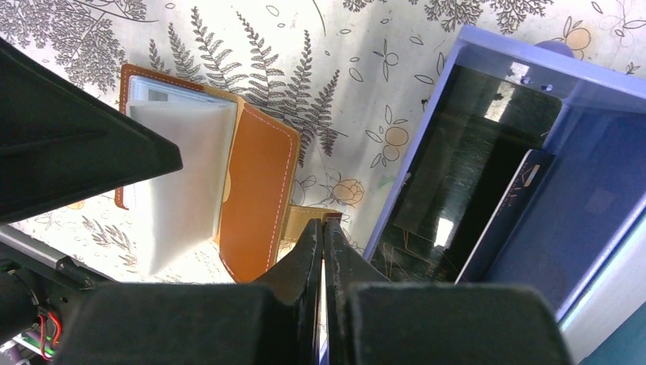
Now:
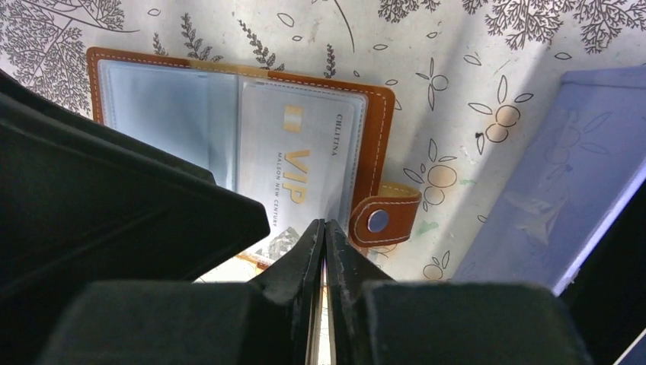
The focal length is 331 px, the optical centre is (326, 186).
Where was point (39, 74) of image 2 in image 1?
[75, 57]
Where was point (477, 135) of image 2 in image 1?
[422, 101]
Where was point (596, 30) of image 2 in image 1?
[508, 16]
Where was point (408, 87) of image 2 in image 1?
[367, 63]
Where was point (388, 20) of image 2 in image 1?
[351, 10]
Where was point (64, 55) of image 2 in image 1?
[97, 41]
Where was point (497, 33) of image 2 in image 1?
[434, 19]
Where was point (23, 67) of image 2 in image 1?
[64, 51]
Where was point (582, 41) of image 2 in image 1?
[498, 25]
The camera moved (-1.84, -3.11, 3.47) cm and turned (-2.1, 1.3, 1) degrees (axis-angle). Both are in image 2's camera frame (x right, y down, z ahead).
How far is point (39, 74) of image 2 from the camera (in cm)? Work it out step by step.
Match in image 1: (75, 57)
Lens distortion: small
Without the rotation = (75, 57) rotated by (2.1, -1.3, -1) degrees = (57, 45)
Shift in y = 45 - 74 = -29 px
Pixels from centre = 45 - 186 = -141 px
Depth = (focal length * move down - pixels from centre * move ahead) / shift = (331 * (-3.11) - (-141) * 3.47) / (-29) = (-1029.41 - (-489.27)) / (-29) = -540.14 / (-29) = 18.6 cm
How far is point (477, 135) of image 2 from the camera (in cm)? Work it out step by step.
Match in image 1: (422, 101)
Lens distortion: small
Without the rotation = (422, 101) rotated by (2.1, -1.3, -1) degrees = (413, 87)
Shift in x = 413 - 477 = -64 px
Pixels from centre = 413 - 326 = 87 px
Depth = (focal length * move right - pixels from centre * move ahead) / shift = (331 * (-1.84) - 87 * 3.47) / (-64) = (-609.04 - 301.89) / (-64) = -910.93 / (-64) = 14.2 cm
